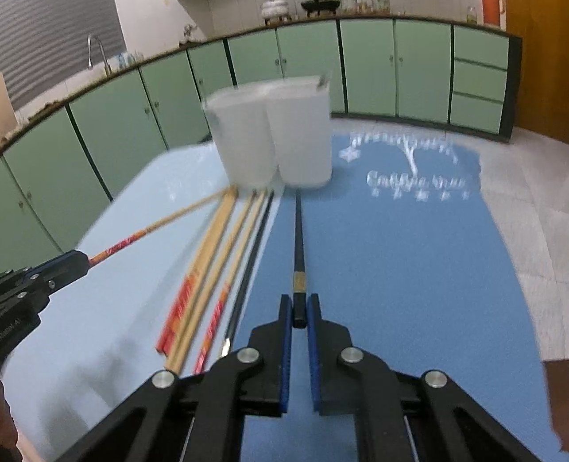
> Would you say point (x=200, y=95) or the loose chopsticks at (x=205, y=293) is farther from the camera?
point (x=200, y=95)
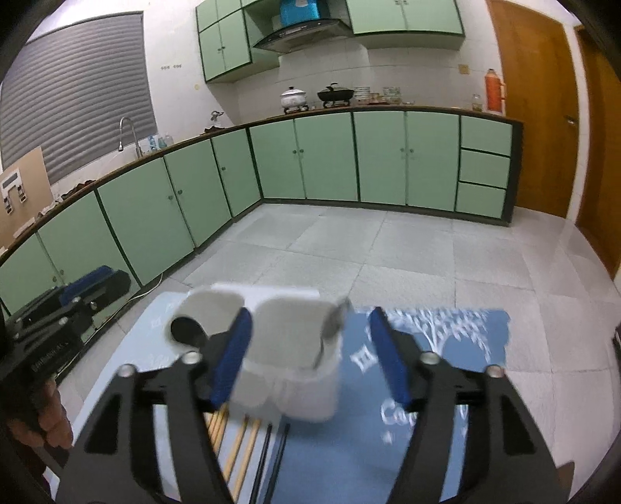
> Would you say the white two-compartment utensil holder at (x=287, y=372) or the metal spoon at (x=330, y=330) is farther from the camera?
the metal spoon
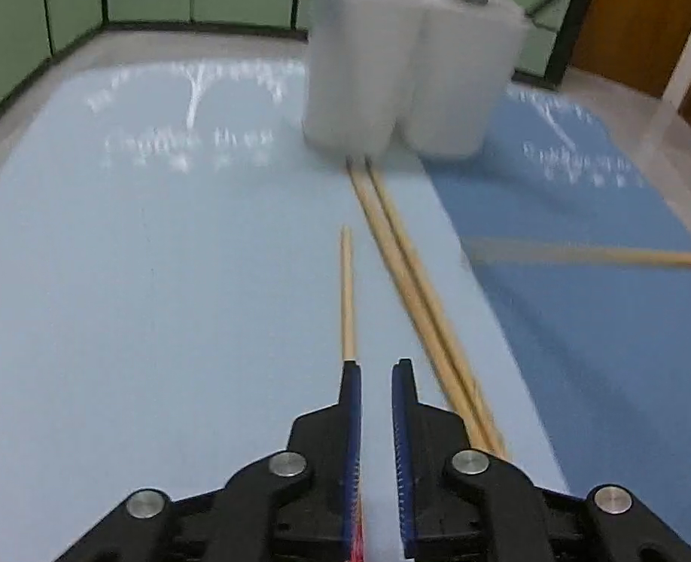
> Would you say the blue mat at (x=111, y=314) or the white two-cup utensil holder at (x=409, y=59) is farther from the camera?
the white two-cup utensil holder
